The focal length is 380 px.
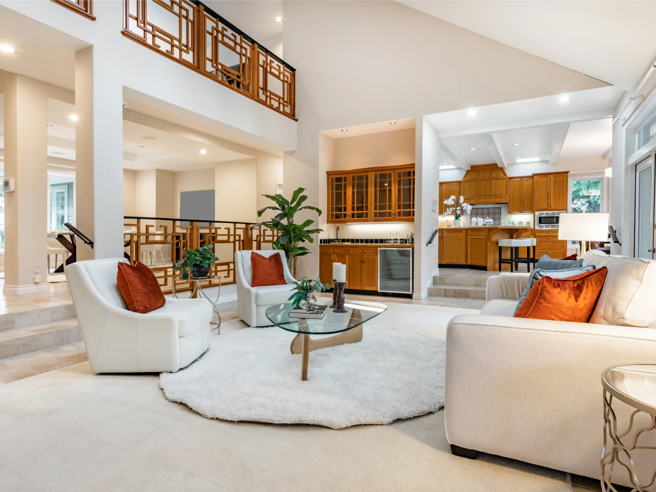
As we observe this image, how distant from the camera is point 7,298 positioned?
4240 mm

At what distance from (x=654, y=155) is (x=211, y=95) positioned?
513 cm

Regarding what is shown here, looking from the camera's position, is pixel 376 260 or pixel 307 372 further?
pixel 376 260

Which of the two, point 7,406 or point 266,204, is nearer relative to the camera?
point 7,406

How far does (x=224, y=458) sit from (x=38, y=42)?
4068 millimetres

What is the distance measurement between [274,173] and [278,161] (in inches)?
10.6

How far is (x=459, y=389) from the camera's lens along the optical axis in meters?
1.66

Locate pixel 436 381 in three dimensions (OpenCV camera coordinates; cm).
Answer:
(73, 91, 253)

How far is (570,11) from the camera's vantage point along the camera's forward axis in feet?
11.2

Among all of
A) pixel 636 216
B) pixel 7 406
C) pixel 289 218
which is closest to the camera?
pixel 7 406

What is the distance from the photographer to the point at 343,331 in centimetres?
283

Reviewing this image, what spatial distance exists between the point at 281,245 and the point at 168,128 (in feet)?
8.59

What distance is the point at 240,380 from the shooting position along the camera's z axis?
2556mm

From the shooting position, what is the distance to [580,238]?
146 inches

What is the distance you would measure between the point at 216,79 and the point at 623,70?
15.7 feet

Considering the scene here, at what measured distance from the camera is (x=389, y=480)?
1.56 m

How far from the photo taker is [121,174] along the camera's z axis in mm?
3884

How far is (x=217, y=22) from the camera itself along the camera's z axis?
198 inches

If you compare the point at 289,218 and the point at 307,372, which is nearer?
the point at 307,372

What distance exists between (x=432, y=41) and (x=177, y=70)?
380 cm

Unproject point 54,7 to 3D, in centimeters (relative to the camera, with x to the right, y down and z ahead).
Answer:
(-239, -209, 330)

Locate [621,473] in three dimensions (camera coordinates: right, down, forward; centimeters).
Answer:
(112, 87, 143)

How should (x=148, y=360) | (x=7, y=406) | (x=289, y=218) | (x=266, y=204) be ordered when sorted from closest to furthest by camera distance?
(x=7, y=406)
(x=148, y=360)
(x=289, y=218)
(x=266, y=204)
